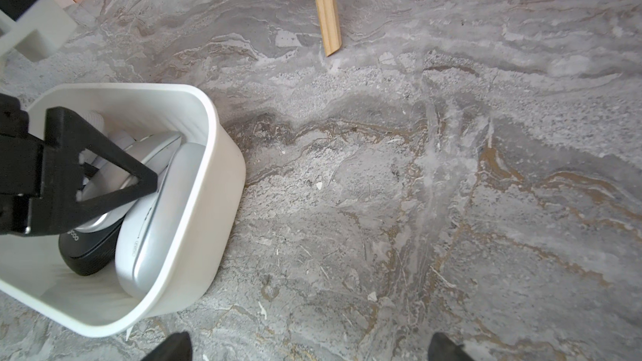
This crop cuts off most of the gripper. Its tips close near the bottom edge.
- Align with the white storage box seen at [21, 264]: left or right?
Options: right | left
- left
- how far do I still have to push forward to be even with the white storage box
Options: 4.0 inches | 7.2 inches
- 4.0 inches
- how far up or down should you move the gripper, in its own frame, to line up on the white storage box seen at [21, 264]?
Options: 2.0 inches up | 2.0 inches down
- 2.0 inches down
